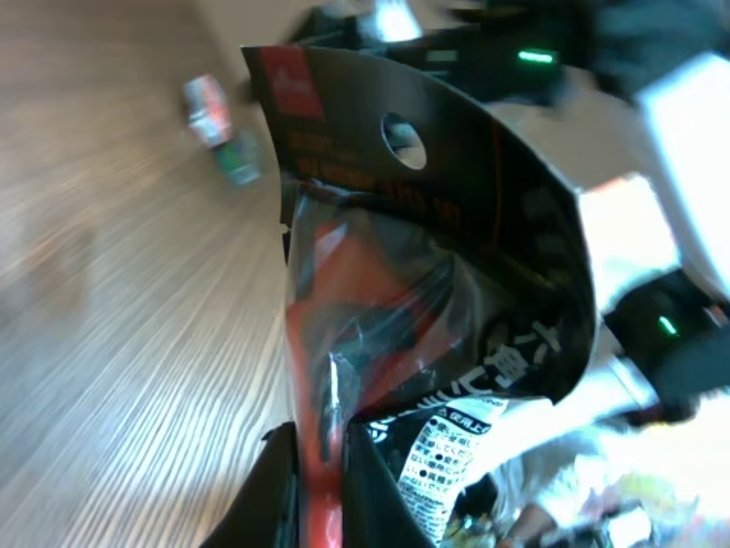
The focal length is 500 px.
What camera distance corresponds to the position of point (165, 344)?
0.395 metres

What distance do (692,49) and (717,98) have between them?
36mm

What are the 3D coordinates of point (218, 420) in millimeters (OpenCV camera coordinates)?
(-132, 131, 431)

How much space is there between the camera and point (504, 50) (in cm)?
30.6

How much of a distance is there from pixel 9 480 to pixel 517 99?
0.364 meters

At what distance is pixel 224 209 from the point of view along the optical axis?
578 mm

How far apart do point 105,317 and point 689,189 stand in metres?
0.409

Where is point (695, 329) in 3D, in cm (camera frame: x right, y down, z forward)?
(24.5, 4.1, 38.7)

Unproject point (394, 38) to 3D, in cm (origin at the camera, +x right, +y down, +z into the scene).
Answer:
(1.9, -15.2, 32.0)

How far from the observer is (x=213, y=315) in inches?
18.82

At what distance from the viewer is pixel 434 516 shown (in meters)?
0.125

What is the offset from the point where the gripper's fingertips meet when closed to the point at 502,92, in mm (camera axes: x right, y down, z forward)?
(95, -148, 222)

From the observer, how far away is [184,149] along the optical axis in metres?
0.536

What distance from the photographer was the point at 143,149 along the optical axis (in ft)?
1.499

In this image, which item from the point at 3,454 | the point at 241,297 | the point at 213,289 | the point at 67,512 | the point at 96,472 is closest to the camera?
the point at 3,454

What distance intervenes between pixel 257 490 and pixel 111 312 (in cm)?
33.1

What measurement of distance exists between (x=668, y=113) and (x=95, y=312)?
39.5 cm

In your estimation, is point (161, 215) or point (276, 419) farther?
point (276, 419)

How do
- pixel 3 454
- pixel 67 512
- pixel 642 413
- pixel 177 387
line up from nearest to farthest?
pixel 3 454, pixel 67 512, pixel 177 387, pixel 642 413

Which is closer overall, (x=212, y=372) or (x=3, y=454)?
(x=3, y=454)

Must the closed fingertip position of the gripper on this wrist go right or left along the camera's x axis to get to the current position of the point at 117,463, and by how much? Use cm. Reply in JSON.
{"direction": "left", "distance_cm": 15.3}

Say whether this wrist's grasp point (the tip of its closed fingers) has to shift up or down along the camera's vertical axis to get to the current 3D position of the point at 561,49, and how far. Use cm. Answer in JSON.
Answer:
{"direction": "up", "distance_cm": 16.6}

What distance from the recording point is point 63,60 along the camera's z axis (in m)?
0.387

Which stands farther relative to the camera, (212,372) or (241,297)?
(241,297)

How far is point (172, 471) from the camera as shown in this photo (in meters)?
0.356

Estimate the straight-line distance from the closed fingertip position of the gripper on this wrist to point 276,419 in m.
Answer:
0.464

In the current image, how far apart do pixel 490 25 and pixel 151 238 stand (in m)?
0.315
